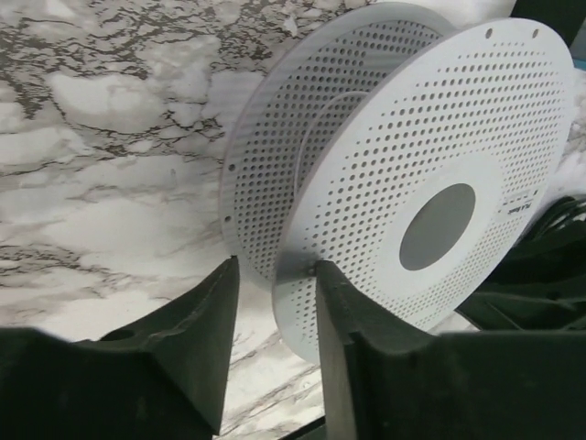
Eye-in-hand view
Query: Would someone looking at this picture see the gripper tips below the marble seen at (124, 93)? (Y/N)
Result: Y
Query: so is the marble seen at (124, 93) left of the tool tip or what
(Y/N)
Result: Y
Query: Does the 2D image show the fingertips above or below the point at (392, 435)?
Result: above
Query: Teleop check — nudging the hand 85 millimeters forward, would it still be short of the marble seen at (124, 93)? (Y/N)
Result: N
